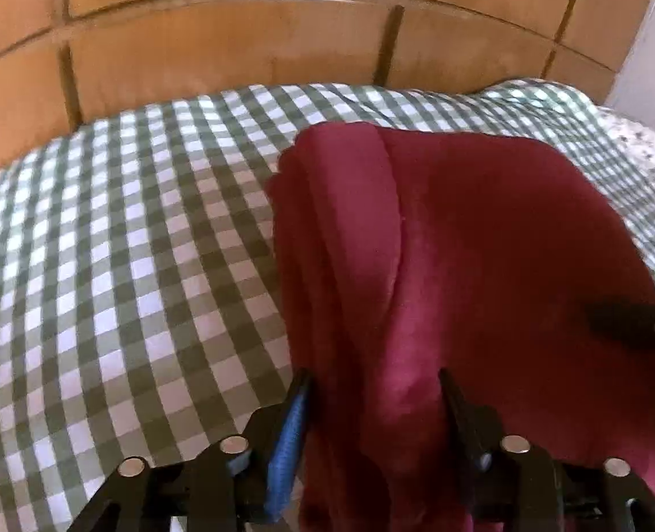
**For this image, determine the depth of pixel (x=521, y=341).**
11.9 cm

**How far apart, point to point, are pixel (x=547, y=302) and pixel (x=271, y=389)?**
13.1 cm

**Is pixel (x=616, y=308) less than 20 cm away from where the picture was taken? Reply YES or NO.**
YES

